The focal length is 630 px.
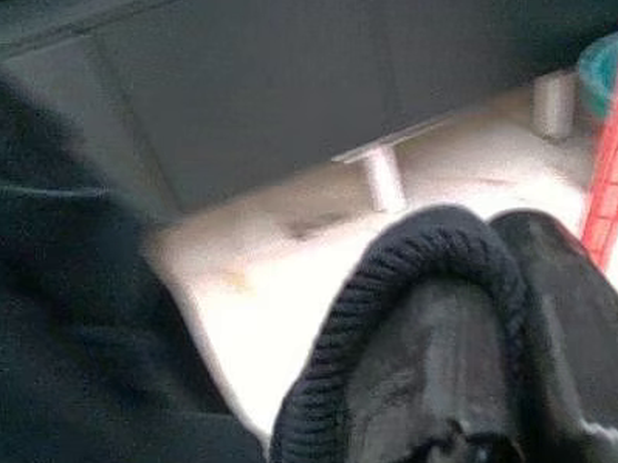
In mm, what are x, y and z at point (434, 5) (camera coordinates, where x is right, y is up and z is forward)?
(184, 329, 906)

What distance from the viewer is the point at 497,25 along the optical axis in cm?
95.5

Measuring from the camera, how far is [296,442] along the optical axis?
0.079 metres

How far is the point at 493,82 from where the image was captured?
1.018 meters

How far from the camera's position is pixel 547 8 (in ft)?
3.155

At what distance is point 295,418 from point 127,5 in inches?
33.05

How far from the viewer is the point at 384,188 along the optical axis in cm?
118.5

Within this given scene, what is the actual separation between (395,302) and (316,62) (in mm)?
880

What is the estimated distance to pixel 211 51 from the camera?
0.871 metres

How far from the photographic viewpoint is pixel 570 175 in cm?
116.9

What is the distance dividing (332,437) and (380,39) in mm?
902

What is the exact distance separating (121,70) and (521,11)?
0.595 meters

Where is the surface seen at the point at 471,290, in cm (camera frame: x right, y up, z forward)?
(1.8, -0.6, 6.6)

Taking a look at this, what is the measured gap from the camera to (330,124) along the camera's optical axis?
97.6 cm

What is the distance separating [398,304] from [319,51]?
2.877ft

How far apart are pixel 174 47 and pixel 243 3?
0.108 metres

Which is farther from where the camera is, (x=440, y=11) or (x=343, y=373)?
(x=440, y=11)

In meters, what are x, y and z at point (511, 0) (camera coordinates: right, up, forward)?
(0.310, 0.353, 0.936)

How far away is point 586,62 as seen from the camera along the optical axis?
37.71 inches

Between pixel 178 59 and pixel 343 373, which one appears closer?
pixel 343 373
